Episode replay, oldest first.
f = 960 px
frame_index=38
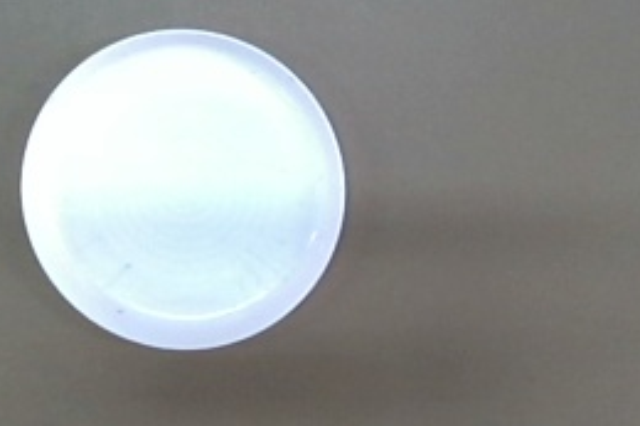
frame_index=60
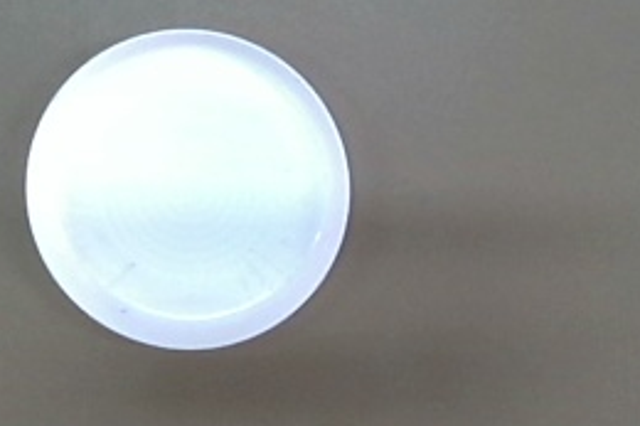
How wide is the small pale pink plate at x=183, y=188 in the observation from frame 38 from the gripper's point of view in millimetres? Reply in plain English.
roughly 188 mm
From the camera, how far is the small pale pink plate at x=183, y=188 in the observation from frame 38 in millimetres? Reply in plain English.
Maybe 559 mm.
